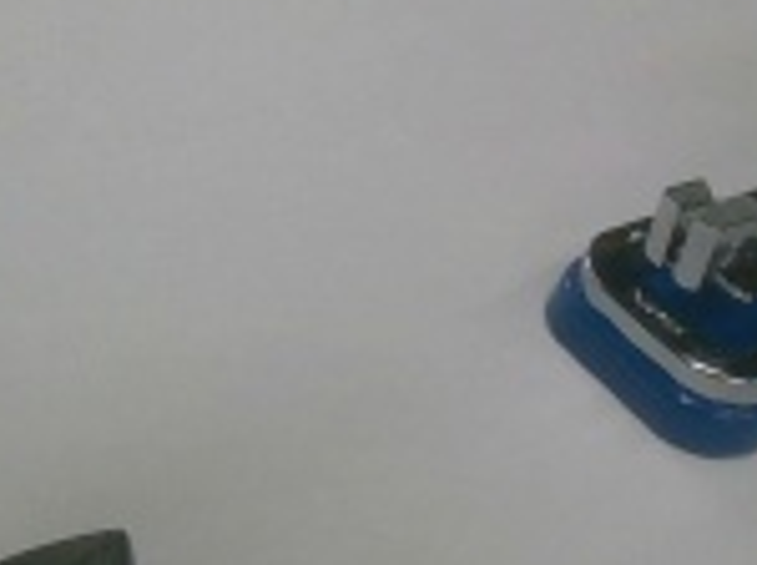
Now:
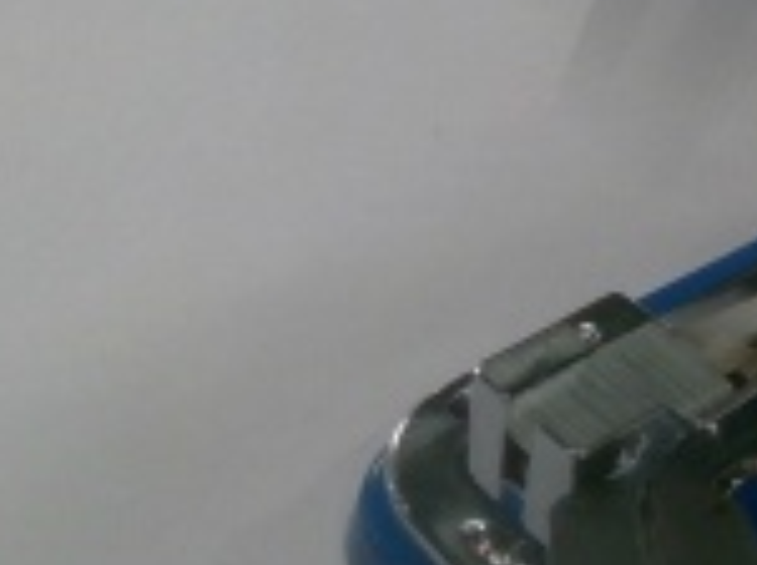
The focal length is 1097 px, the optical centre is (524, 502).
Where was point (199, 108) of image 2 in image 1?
[430, 72]
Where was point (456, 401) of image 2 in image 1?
[624, 233]
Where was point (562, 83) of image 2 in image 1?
[649, 96]
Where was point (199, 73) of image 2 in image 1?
[427, 51]
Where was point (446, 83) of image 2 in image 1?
[587, 79]
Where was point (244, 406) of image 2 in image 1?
[481, 238]
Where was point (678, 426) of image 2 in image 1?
out of view
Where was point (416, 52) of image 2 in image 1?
[566, 58]
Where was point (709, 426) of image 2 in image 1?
out of view
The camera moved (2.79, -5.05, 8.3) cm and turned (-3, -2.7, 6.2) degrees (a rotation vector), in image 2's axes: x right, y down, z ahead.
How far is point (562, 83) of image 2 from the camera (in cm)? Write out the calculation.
Same point in image 1: (649, 96)
Lens distortion: small
With the camera's turn undone = (649, 96) rotated by (3, 2.7, -6.2) degrees = (656, 13)
Shift in x = 656 − 562 = 94 px
Pixels from centre = 656 − 524 = 132 px
Depth = (focal length × move right − pixels from centre × move ahead) / shift = (1097 × 2.79 − 132 × 8.3) / 94 = (3060.63 − 1095.6) / 94 = 1965.03 / 94 = 20.9 cm
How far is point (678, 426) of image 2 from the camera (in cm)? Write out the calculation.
Same point in image 1: out of view, so can't triangulate
Estimated depth ≈ 9.6 cm
